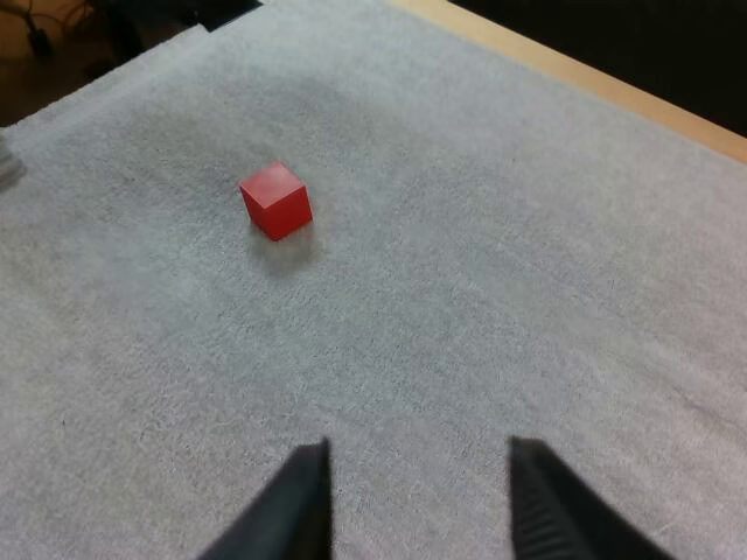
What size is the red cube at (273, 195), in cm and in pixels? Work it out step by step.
Physical span ≈ 5.3 cm
Edges: (259, 172), (294, 229)
Apparent span = √((294 − 259)² + (229 − 172)²) = 67 px
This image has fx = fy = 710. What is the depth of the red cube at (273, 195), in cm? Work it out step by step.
Distance = focal length × physical span / apparent span = 710 × 5.3 / 67 = 56.2 cm
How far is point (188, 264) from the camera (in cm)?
56.9
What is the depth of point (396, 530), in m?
0.426
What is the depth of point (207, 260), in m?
0.570
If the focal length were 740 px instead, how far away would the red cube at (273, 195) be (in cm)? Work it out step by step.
Distance = focal length × physical span / apparent span = 740 × 5.3 / 67 = 58.5 cm
